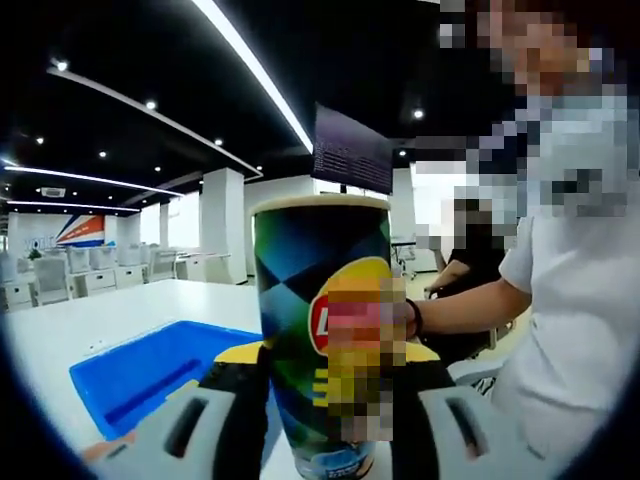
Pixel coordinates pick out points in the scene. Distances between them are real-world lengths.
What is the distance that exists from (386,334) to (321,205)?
5.3 cm

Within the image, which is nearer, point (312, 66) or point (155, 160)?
point (312, 66)

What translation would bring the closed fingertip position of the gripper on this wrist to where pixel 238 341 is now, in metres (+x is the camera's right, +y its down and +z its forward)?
(-0.113, 0.076, 0.112)

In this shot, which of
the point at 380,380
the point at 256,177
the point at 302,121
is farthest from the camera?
the point at 256,177

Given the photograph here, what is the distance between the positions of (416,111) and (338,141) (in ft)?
8.32

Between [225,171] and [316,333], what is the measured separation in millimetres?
4768

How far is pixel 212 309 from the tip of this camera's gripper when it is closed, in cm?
54.3

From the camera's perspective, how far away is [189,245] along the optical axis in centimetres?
450.6

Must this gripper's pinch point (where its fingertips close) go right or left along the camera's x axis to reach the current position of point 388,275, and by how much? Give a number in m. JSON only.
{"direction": "right", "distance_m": 0.026}

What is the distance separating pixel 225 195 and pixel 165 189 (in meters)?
2.37

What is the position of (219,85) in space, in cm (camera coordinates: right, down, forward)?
(-131.5, -194.0, 177.5)

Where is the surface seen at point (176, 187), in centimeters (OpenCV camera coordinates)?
(-411.3, -154.8, 453.9)

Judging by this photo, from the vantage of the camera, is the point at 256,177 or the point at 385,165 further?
the point at 256,177

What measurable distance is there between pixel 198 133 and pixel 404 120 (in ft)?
10.74

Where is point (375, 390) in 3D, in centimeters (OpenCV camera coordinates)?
(1.9, 5.8, 6.7)

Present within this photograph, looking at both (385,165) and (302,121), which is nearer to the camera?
(385,165)

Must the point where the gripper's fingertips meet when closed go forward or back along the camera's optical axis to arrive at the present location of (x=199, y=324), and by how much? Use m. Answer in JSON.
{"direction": "forward", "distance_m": 0.132}

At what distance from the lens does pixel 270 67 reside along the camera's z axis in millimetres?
1645

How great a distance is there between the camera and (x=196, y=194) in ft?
15.07

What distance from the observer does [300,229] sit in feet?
0.23

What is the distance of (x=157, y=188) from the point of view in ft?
13.79

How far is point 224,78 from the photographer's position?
1.68m

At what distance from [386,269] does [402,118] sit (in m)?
3.48

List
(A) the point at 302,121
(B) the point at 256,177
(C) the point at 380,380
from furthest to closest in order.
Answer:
(B) the point at 256,177, (A) the point at 302,121, (C) the point at 380,380

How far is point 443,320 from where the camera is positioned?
1.091ft

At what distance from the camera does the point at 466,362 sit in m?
0.32

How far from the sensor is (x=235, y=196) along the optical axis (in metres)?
4.23
